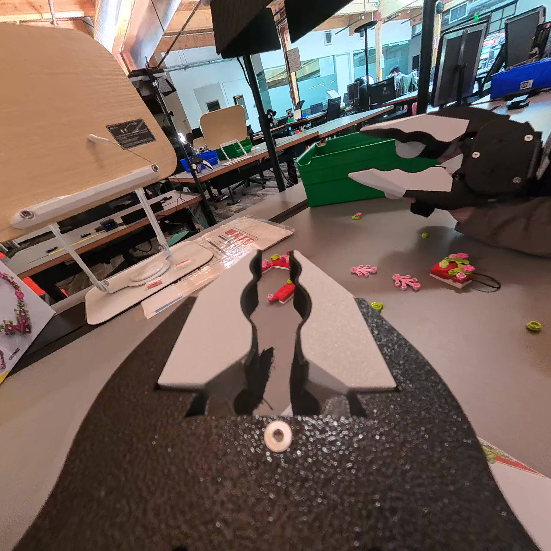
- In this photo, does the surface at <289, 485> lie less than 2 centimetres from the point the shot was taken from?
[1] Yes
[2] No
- [2] No
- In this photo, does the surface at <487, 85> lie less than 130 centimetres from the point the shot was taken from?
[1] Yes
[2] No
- [2] No
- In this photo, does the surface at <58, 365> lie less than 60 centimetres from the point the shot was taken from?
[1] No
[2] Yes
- [2] Yes
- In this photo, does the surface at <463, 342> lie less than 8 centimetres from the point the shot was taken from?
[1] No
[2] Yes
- [1] No
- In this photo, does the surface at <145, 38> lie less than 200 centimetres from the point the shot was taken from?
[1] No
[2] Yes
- [1] No
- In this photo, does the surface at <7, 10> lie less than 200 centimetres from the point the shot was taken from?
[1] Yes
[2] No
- [2] No
